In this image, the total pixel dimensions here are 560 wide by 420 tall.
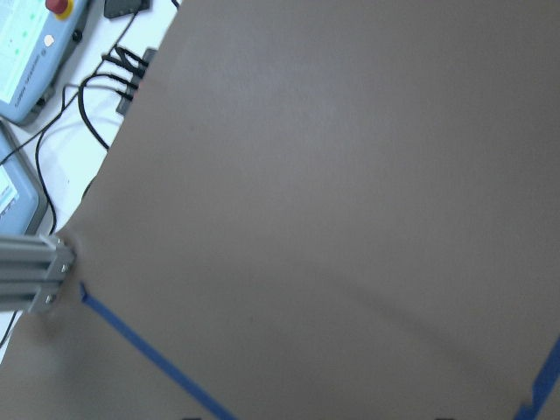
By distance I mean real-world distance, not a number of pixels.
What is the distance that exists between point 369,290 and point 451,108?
0.14m

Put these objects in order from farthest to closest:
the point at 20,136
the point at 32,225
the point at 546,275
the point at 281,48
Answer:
the point at 20,136
the point at 32,225
the point at 281,48
the point at 546,275

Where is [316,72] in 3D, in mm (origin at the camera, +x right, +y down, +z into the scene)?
(29, -113, 334)

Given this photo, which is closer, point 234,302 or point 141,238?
point 234,302

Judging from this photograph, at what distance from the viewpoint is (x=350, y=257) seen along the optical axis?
29.8cm

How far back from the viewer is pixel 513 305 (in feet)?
0.84

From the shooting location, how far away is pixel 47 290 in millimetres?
380

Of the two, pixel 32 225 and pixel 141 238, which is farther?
pixel 32 225

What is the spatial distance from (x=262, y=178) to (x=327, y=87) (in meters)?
0.09

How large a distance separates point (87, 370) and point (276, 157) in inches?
10.24

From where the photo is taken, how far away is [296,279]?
31.1 cm

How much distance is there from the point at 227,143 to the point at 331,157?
3.75 inches

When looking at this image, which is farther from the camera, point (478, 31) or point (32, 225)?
point (32, 225)

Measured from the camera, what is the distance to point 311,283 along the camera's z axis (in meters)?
0.31

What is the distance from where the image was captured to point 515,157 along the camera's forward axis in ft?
0.89

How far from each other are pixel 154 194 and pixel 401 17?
10.11 inches

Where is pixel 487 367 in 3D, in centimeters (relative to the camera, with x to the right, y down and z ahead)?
(13.1, 10.1, 25.6)

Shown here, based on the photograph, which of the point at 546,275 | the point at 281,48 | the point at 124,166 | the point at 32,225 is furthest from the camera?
the point at 32,225

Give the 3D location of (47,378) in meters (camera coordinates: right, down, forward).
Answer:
(-0.222, 0.162, 0.384)

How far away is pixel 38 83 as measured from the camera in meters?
0.56

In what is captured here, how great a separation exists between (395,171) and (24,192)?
1.598 feet

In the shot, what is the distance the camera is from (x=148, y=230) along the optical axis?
36.9 cm

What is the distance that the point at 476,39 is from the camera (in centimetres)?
29.2
